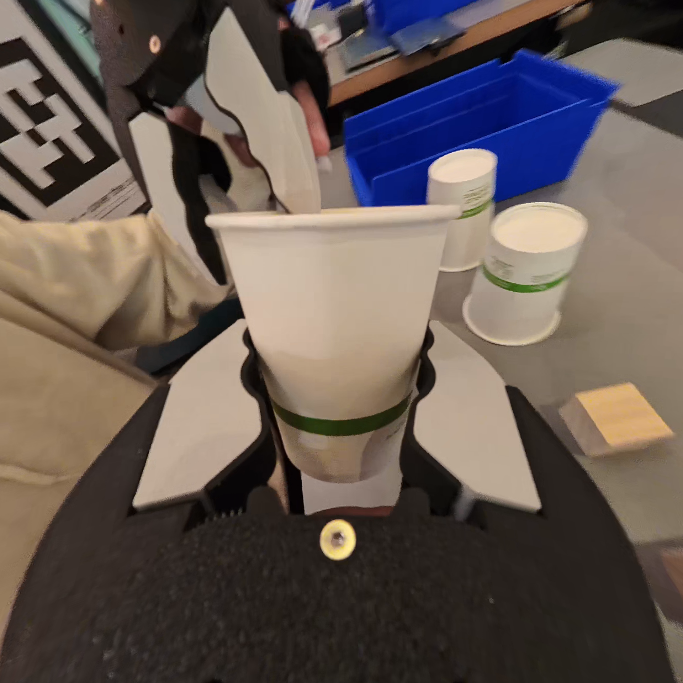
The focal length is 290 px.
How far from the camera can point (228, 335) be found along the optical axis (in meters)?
0.109

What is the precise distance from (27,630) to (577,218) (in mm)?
322

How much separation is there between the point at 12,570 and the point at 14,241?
11.50 inches

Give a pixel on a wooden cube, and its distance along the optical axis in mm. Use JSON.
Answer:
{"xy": [617, 417], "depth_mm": 203}

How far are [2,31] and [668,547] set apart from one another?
851 millimetres

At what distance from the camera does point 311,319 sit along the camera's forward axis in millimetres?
84

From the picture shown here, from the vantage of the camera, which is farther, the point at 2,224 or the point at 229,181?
the point at 2,224

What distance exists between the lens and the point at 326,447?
4.63 inches

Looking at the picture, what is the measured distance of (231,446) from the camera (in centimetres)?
6.9

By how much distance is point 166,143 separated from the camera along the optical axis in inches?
5.67

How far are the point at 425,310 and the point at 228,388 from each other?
0.221ft

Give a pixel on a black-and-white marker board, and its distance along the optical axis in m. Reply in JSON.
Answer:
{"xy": [37, 122], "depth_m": 0.400}

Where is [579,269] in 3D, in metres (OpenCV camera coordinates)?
(0.266, -0.080, 0.320)

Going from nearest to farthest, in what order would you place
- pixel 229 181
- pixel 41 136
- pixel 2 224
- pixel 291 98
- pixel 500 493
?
pixel 500 493 < pixel 291 98 < pixel 229 181 < pixel 2 224 < pixel 41 136

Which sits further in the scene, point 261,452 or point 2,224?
point 2,224

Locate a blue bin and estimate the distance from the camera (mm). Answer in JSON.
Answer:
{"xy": [480, 122], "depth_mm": 496}

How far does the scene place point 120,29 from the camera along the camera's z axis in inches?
5.32

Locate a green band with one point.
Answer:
(334, 426)

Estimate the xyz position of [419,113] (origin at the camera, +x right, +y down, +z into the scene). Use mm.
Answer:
(129, -377, 474)

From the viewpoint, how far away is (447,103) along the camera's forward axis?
18.45 inches

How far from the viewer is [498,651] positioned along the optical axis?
3.8 centimetres
